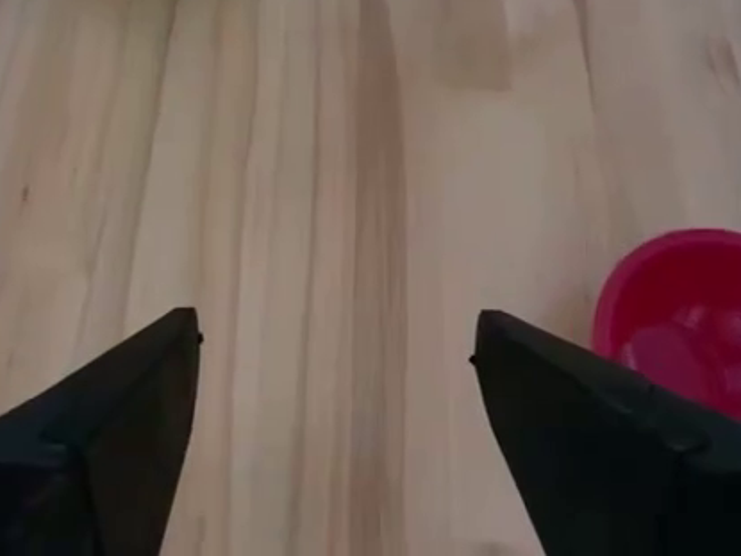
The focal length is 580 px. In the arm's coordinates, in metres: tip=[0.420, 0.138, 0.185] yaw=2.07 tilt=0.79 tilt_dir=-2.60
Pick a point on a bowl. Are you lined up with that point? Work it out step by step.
Bowl: pixel (725, 320)
Going straight down, the gripper lands at: (338, 443)
Offset right in the image: about 0.191 m
Offset up in the image: about 0.054 m
Image right, in the arm's axes = (cos(yaw), sin(yaw)) = (cos(2.07), sin(2.07)) = (-0.479, 0.878)
Image up, in the arm's axes = (-sin(yaw), cos(yaw)) = (-0.878, -0.479)
Move = offset right * image right + offset up * image up = 0.191 * (-0.479, 0.878) + 0.054 * (-0.878, -0.479) = (-0.139, 0.142) m
Goal = tip + move = (0.420, 0.138) + (-0.139, 0.142) = (0.281, 0.280) m
Distance to move = sqrt((-0.139)^2 + 0.142^2) = 0.199 m
Lined up (within 0.02 m)? 0.199 >= 0.02, so no
